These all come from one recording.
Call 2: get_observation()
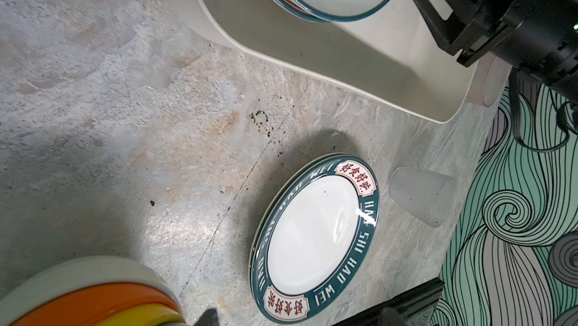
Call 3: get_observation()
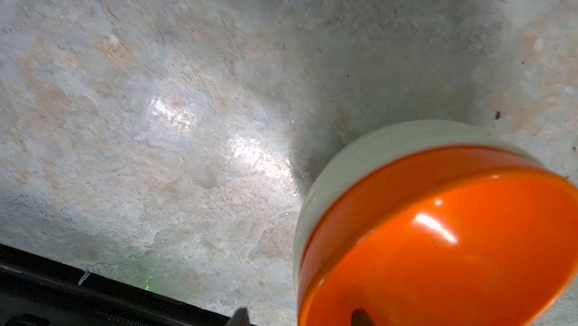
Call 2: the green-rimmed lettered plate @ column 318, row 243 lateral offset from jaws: right: 2.9 cm
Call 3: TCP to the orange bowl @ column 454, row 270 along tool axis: 4.7 cm
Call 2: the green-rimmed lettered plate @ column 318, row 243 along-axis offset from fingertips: 23.4 cm
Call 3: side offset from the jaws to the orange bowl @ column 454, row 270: right: 8.1 cm
